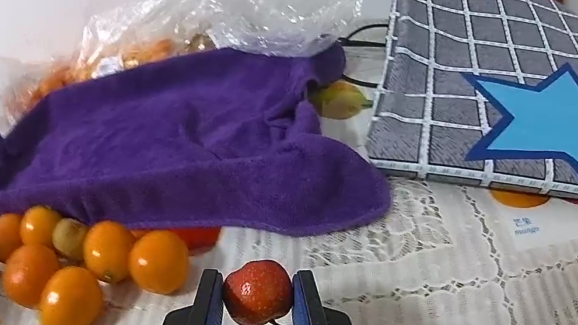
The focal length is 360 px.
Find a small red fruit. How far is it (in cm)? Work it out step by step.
Location: (255, 294)
Edge pixels: (246, 263), (269, 321)
Span in pixels = √((269 - 246)² + (321 - 263)²) = 62 px
Real span ≈ 2.0 cm
Distance = focal length × real span / span in pixels = 360 × 2.0 / 62 = 11.6 cm
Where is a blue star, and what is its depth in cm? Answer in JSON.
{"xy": [521, 91], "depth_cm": 21.1}
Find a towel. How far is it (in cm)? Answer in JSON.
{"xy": [163, 136], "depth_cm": 29.7}
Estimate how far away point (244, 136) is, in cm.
26.6
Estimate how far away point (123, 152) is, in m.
0.296
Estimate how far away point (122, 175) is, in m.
0.206
